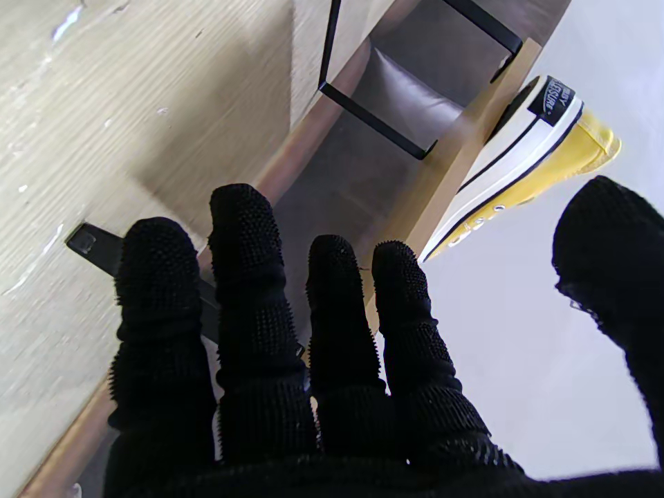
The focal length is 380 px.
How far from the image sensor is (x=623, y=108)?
0.536 m

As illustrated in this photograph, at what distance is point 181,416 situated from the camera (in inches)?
3.28

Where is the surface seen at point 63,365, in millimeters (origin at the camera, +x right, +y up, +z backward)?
(-208, -90, -295)

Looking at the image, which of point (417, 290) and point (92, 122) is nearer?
point (417, 290)

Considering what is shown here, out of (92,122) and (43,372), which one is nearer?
(92,122)

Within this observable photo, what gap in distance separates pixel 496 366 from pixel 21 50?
51.2 cm

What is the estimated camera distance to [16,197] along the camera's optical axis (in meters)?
0.154

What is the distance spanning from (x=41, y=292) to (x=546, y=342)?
0.522m

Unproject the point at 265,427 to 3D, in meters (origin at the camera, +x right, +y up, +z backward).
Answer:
(-0.014, -0.037, -0.078)

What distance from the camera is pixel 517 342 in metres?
0.479

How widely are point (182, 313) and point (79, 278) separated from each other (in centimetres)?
19.2

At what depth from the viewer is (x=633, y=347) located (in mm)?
61

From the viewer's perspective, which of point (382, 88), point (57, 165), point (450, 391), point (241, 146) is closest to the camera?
point (450, 391)

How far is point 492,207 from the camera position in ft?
0.917

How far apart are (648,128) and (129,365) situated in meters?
0.705

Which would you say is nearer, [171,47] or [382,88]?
[171,47]

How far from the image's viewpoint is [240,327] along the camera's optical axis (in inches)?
3.44

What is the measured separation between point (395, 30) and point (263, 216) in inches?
20.52

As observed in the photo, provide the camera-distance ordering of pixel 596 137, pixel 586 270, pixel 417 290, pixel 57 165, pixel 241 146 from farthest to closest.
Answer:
1. pixel 241 146
2. pixel 596 137
3. pixel 57 165
4. pixel 417 290
5. pixel 586 270

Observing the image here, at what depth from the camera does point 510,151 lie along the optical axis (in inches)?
9.41

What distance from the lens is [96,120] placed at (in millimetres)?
168

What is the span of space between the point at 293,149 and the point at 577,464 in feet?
1.726

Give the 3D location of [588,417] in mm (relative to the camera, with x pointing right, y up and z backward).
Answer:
(324, -213, -471)
